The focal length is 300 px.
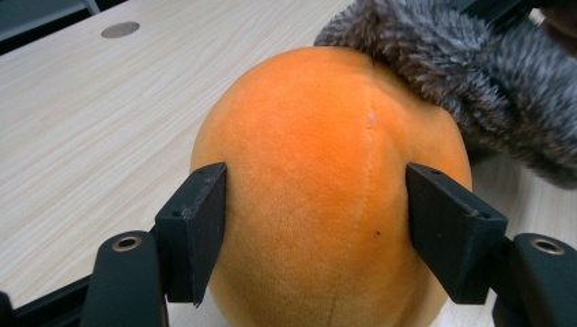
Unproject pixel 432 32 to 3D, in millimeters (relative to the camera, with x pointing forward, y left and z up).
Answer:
(104, -51, 47)

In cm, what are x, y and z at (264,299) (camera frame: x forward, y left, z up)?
(8.1, 0.7, -3.7)

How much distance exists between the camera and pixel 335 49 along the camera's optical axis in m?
0.12

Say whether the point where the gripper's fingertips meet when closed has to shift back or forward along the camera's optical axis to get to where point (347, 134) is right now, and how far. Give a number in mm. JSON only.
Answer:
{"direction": "back", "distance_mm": 31}

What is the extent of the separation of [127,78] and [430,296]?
327mm

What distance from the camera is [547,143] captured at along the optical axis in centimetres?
11.8

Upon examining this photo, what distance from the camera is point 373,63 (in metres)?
0.12

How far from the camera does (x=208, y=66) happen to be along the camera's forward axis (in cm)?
30.9

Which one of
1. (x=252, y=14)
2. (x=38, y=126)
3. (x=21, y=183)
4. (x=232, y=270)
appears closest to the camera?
(x=232, y=270)

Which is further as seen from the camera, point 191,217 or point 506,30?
point 506,30

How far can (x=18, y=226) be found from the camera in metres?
0.19

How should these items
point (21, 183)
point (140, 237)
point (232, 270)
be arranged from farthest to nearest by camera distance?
point (21, 183) > point (232, 270) > point (140, 237)

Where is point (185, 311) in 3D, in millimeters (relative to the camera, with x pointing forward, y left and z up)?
(150, 53, -75)

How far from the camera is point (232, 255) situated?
86 mm

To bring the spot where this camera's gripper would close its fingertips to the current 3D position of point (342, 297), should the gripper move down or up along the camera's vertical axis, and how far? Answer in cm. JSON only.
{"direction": "down", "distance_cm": 2.8}

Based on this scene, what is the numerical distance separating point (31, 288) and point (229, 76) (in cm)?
21.8

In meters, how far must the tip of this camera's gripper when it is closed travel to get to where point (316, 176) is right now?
0.03

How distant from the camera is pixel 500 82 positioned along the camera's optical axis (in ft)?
0.37

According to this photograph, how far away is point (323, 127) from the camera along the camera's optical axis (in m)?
0.08

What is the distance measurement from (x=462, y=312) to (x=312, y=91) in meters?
0.13

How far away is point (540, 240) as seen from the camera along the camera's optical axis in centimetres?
6.4

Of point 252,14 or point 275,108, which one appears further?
point 252,14

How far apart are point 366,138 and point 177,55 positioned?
310 millimetres

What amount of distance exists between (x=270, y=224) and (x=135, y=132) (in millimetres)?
211

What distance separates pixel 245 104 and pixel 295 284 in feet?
0.18

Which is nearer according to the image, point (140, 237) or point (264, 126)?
point (140, 237)

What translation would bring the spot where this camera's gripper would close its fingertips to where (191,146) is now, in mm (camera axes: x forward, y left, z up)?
(117, 85, 21)
